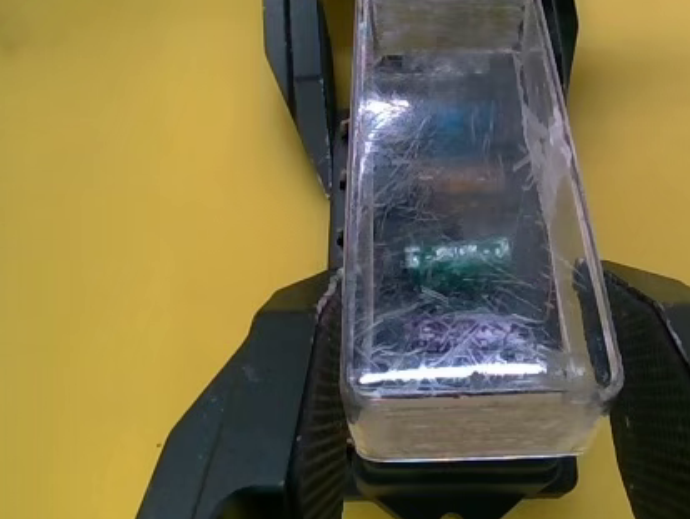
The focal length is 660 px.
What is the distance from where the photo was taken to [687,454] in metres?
0.07

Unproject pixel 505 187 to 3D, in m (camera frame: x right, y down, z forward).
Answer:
(0.025, -0.011, 0.101)

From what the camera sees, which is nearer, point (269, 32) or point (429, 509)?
point (429, 509)

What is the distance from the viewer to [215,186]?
6.47 inches

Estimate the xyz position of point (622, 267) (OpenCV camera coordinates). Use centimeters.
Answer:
(4.0, 0.1, 9.1)

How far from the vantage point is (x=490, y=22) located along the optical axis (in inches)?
4.71

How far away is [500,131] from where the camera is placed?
108 mm

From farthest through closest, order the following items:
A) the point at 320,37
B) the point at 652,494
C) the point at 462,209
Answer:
1. the point at 320,37
2. the point at 462,209
3. the point at 652,494

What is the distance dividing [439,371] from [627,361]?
2.6cm

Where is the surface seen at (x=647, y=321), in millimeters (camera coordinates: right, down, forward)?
(36, 7, 76)

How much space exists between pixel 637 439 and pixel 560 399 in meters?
0.01

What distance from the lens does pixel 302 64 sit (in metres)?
0.16

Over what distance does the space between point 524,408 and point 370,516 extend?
57 mm

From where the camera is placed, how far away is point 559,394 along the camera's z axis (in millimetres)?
76

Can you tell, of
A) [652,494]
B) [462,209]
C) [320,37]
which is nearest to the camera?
[652,494]

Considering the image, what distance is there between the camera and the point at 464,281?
0.09 m

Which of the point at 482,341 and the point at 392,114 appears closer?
the point at 482,341

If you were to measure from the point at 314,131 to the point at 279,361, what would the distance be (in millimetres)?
94

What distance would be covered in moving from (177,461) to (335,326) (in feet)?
0.10

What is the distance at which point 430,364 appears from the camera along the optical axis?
0.272 ft

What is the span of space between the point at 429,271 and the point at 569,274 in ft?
0.06

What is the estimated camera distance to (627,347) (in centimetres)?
8.4

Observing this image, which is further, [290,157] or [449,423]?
[290,157]
